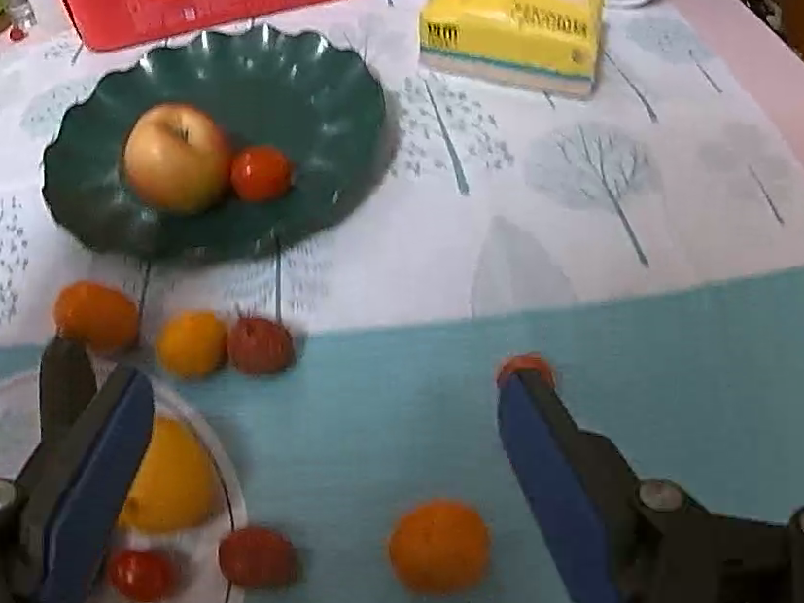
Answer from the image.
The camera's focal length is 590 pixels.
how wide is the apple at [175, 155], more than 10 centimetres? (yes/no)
No
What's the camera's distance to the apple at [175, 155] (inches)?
Around 13.0 inches.
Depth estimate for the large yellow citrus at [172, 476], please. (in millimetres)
The depth is 218 millimetres.
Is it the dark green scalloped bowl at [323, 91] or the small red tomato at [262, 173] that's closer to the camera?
Should be the small red tomato.
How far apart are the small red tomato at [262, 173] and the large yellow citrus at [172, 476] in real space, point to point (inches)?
Approximately 7.4 inches.
